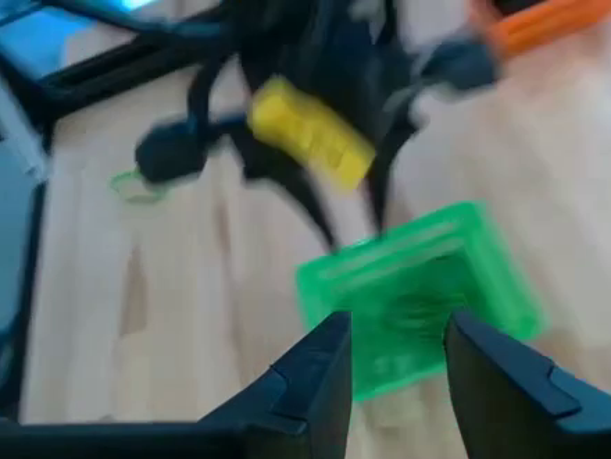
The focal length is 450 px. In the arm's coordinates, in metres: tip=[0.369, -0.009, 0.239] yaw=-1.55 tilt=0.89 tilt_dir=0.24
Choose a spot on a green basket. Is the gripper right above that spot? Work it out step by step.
Green basket: at (431, 270)
Going straight down, the gripper lands at: (466, 439)
Offset right in the picture: about -0.015 m
Offset up in the picture: about 0.130 m
Picture right, in the arm's axes = (cos(yaw), sin(yaw)) = (cos(-1.55), sin(-1.55)) = (0.021, -1.000)
Picture up, in the arm's axes = (-sin(yaw), cos(yaw)) = (1.000, 0.021)
Move = offset right * picture right + offset up * picture up = -0.015 * (0.021, -1.000) + 0.130 * (1.000, 0.021) = (0.130, 0.018) m
Target = tip + move = (0.369, -0.009) + (0.130, 0.018) = (0.499, 0.009) m
Length of the move = sqrt(0.130^2 + 0.018^2) = 0.131 m
Lined up (within 0.02 m)? 0.131 >= 0.02, so no
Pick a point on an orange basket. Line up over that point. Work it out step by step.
Orange basket: at (517, 32)
Going straight down, the gripper lands at: (466, 439)
Offset right in the picture: about 0.091 m
Offset up in the picture: about 0.361 m
Picture right, in the arm's axes = (cos(yaw), sin(yaw)) = (cos(-1.55), sin(-1.55)) = (0.021, -1.000)
Picture up, in the arm's axes = (-sin(yaw), cos(yaw)) = (1.000, 0.021)
Move = offset right * picture right + offset up * picture up = 0.091 * (0.021, -1.000) + 0.361 * (1.000, 0.021) = (0.363, -0.083) m
Target = tip + move = (0.369, -0.009) + (0.363, -0.083) = (0.732, -0.092) m
Length of the move = sqrt(0.363^2 + (-0.083)^2) = 0.372 m
Lined up before the move (within 0.02 m)? 0.372 >= 0.02, so no
